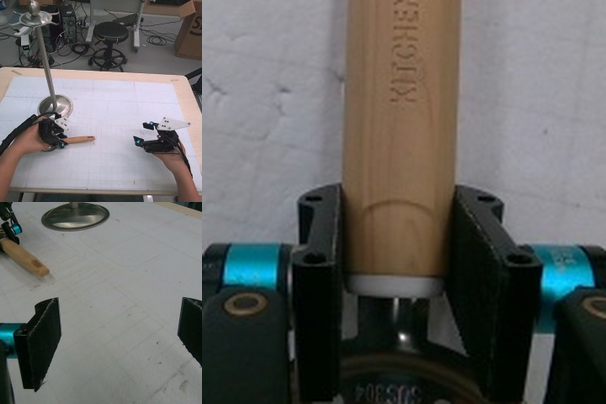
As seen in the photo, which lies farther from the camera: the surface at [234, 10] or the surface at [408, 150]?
The surface at [234, 10]
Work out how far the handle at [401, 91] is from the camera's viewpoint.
3.4 inches
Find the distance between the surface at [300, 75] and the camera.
4.6 inches
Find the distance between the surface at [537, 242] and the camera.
4.6 inches
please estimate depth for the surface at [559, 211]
4.7 inches
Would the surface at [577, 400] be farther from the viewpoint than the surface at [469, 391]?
No
